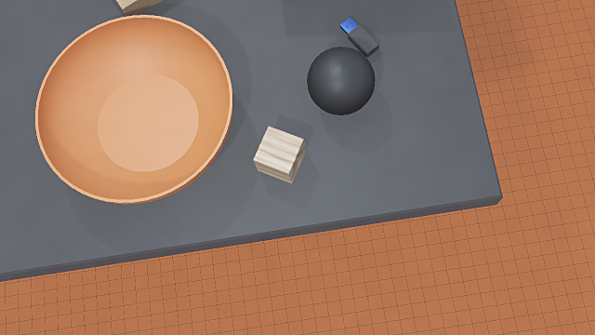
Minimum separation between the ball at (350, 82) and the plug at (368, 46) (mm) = 18
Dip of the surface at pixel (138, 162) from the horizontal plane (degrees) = 0
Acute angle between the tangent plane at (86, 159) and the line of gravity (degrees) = 55
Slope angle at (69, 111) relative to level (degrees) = 42
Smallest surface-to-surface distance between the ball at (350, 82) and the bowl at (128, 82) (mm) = 62
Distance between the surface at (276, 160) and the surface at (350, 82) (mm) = 85
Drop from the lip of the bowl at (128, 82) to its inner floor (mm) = 41
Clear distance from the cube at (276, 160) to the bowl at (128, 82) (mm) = 27
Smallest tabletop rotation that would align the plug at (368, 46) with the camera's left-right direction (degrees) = 51
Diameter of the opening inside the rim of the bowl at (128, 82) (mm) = 159
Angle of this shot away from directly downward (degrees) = 17
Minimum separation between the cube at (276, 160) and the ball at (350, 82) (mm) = 31
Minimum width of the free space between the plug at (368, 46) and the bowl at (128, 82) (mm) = 114
